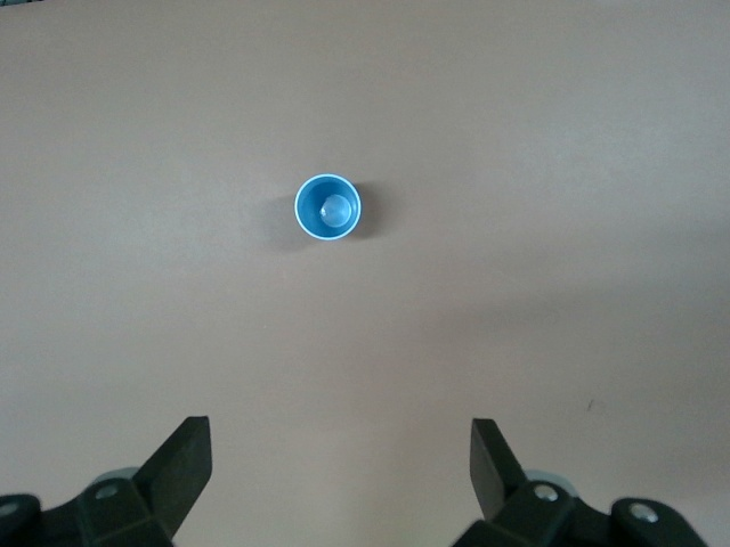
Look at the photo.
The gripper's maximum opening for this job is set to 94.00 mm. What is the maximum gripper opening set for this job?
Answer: 94.00 mm
Is the point at (371, 500) less than 1 metre away from where the picture was taken? (Y/N)
Answer: Y
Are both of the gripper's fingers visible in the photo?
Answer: Yes, both fingers can be seen along the bottom edge.
Tell me how far into the scene the blue cup near (329, 209) sits, measured from the camera. Roughly is fine.
Answer: Somewhere near 0.61 metres.
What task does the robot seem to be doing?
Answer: Reaching to pick up a cup
Quick one: depth of the point at (226, 51)? Roughly is fine.
Answer: I'd say 0.60 metres.
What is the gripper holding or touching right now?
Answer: The gripper is open and isn't holding anything.
